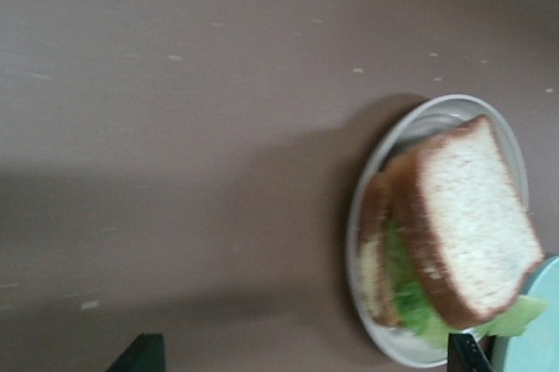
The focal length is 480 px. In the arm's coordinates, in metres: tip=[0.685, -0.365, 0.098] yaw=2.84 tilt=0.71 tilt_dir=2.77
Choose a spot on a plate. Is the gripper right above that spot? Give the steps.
Plate: pixel (549, 360)
Spot straight below the gripper: (185, 266)
Offset right in the picture ≈ 0.389 m
Offset up in the picture ≈ -0.199 m
Picture right, in the arm's axes = (cos(yaw), sin(yaw)) = (cos(2.84), sin(2.84)) = (-0.955, 0.297)
Picture up, in the arm's axes = (-sin(yaw), cos(yaw)) = (-0.297, -0.955)
Move = offset right × picture right + offset up × picture up = 0.389 × (-0.955, 0.297) + (-0.199) × (-0.297, -0.955) = (-0.312, 0.306) m
Target = tip + move = (0.685, -0.365) + (-0.312, 0.306) = (0.373, -0.059) m
Distance to move = √((-0.312)² + 0.306²) = 0.437 m
Lined up (within 0.02 m)? 0.437 ≥ 0.02, so no
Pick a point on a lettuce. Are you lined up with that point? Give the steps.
Lettuce: pixel (417, 314)
Spot straight below the gripper: (185, 266)
Offset right in the picture ≈ 0.120 m
Offset up in the picture ≈ -0.046 m
Picture right, in the arm's axes = (cos(yaw), sin(yaw)) = (cos(2.84), sin(2.84)) = (-0.955, 0.297)
Picture up, in the arm's axes = (-sin(yaw), cos(yaw)) = (-0.297, -0.955)
Move = offset right × picture right + offset up × picture up = 0.120 × (-0.955, 0.297) + (-0.046) × (-0.297, -0.955) = (-0.101, 0.080) m
Target = tip + move = (0.685, -0.365) + (-0.101, 0.080) = (0.584, -0.285) m
Distance to move = √((-0.101)² + 0.080²) = 0.129 m
Lined up (within 0.02 m)? 0.129 ≥ 0.02, so no
